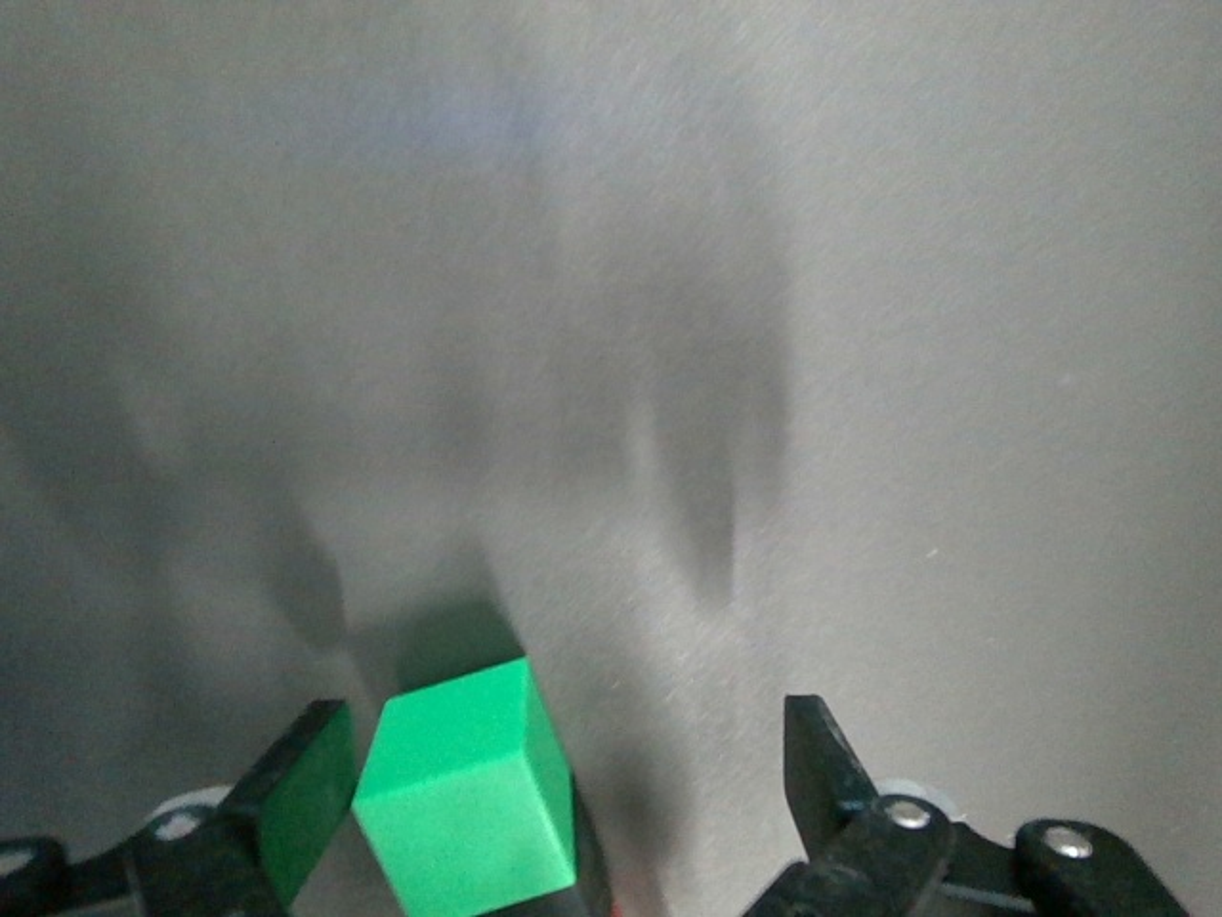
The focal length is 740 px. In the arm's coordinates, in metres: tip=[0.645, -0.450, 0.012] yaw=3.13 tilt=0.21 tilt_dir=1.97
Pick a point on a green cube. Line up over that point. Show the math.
Green cube: pixel (464, 793)
Spot straight below the gripper: (570, 746)
Offset right in the picture ≈ -0.020 m
Offset up in the picture ≈ 0.009 m, ignoring height (the point only appears below the landing spot because of the viewpoint)
Picture right, in the arm's axes = (cos(yaw), sin(yaw)) = (cos(3.13), sin(3.13)) = (-1.000, 0.012)
Picture up, in the arm's axes = (-sin(yaw), cos(yaw)) = (-0.012, -1.000)
Move = offset right * picture right + offset up * picture up = -0.020 * (-1.000, 0.012) + 0.009 * (-0.012, -1.000) = (0.020, -0.009) m
Goal = tip + move = (0.645, -0.450) + (0.020, -0.009) = (0.665, -0.459) m
Length of the move = sqrt(0.020^2 + (-0.009)^2) = 0.022 m
Lined up to begin with (within 0.02 m)? 0.022 >= 0.02, so no
